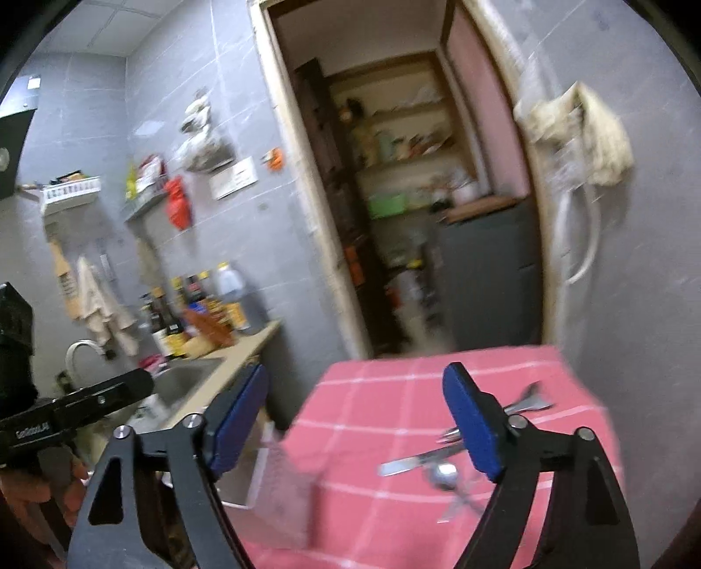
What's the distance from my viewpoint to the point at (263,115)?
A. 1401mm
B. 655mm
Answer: B
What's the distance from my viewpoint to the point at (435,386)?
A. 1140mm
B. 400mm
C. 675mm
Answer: B
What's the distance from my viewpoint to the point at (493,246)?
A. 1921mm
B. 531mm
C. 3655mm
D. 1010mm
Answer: D
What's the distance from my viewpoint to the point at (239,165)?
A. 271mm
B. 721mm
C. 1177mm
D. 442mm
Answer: B
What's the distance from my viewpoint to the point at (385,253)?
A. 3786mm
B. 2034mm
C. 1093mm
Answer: B
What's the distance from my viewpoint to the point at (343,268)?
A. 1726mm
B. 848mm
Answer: B
